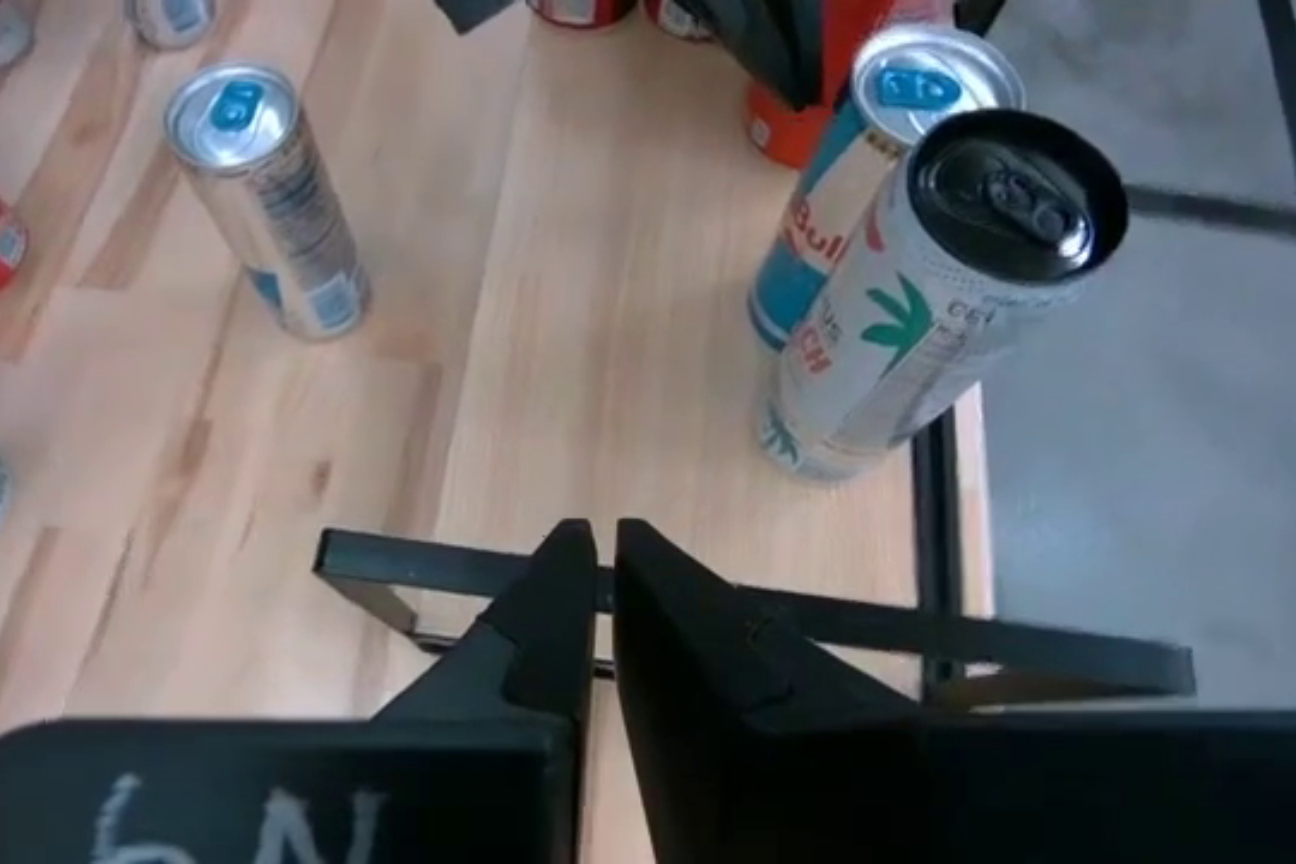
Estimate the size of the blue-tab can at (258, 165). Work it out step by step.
Physical size ~ 13.4 cm
Edge pixels: (206, 71), (350, 329)
Size in pixels = sqrt((350 - 206)**2 + (329 - 71)**2) = 295 px
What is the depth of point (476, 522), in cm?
32.1
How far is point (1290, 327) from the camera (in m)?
1.344
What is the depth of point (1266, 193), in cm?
144.8
